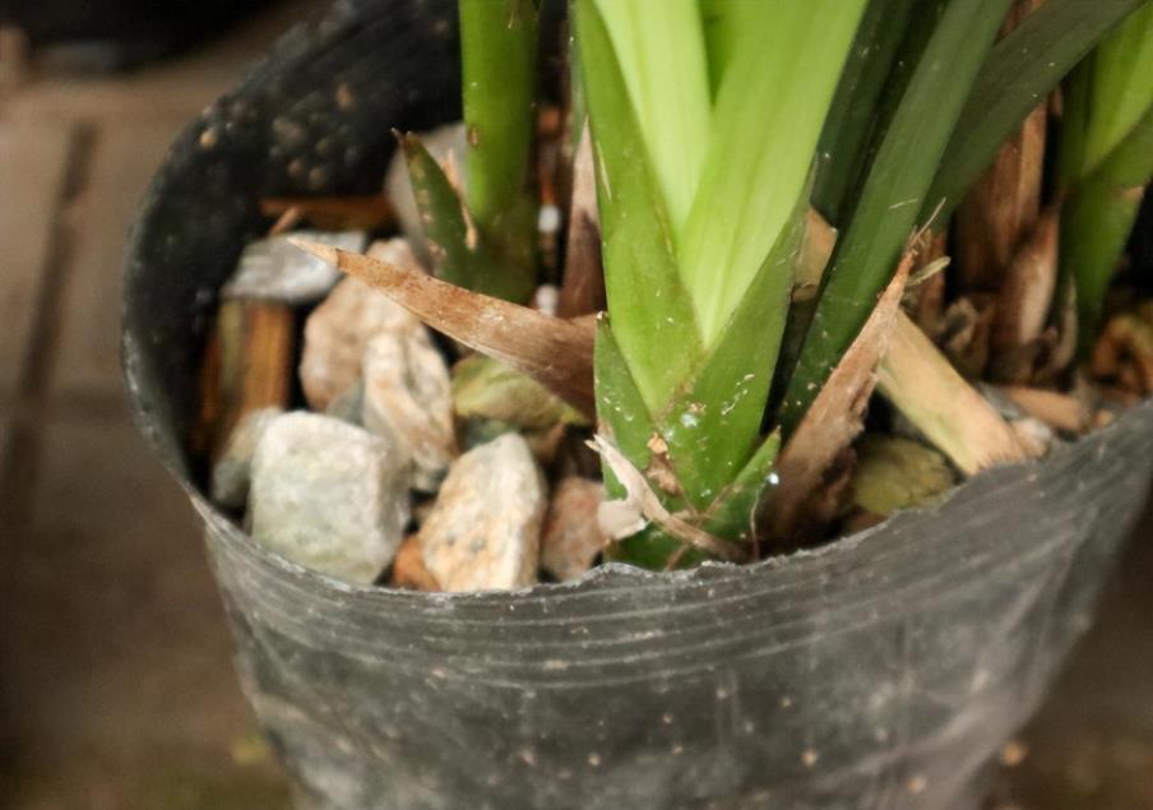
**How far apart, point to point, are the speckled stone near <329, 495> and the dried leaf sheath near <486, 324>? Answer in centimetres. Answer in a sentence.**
The 3D distance between the speckled stone near <329, 495> and the dried leaf sheath near <486, 324> comes to 6cm.

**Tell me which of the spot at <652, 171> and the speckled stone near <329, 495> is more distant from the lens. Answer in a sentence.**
When the spot at <652, 171> and the speckled stone near <329, 495> are compared by camera distance, the farther is the speckled stone near <329, 495>.

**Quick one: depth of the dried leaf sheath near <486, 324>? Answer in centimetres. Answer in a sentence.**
From the viewpoint of this photo, the dried leaf sheath near <486, 324> is 32cm away.

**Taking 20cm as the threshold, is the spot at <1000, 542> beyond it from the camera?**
yes

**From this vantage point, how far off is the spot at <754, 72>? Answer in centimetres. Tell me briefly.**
The spot at <754, 72> is at a depth of 26cm.

